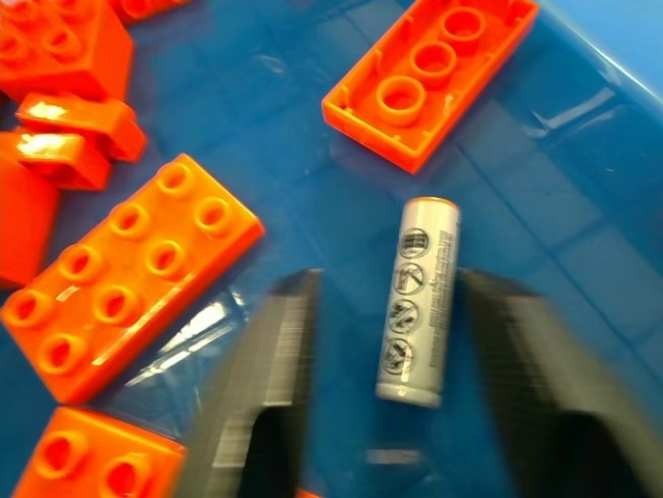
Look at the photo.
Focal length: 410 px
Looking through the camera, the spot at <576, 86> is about 12.4 cm away.
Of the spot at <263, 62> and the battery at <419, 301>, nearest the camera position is the battery at <419, 301>.
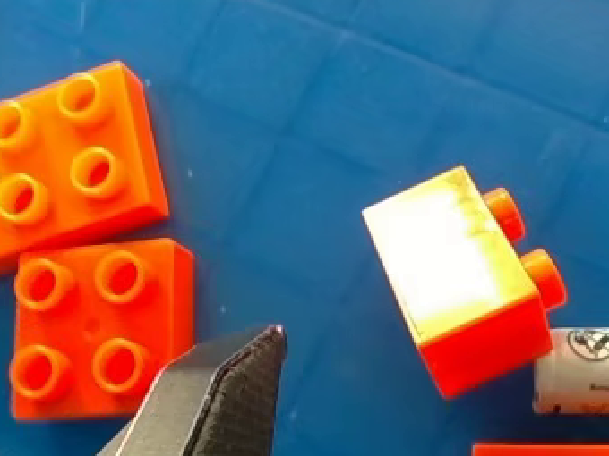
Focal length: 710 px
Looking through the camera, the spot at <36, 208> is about 14.6 cm away.
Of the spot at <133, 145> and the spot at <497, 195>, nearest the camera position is the spot at <497, 195>.
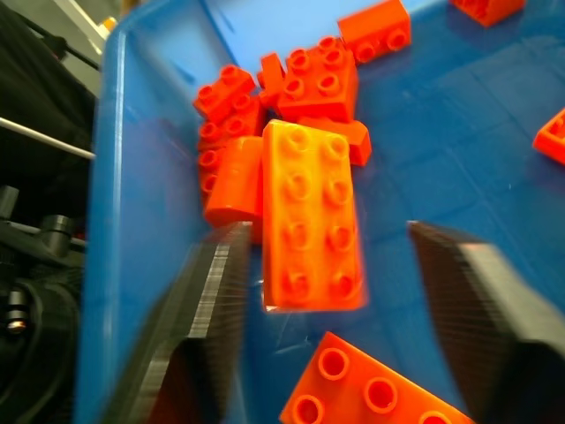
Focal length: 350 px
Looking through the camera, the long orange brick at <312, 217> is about 11.4 cm away.
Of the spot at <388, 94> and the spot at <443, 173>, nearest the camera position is the spot at <443, 173>.
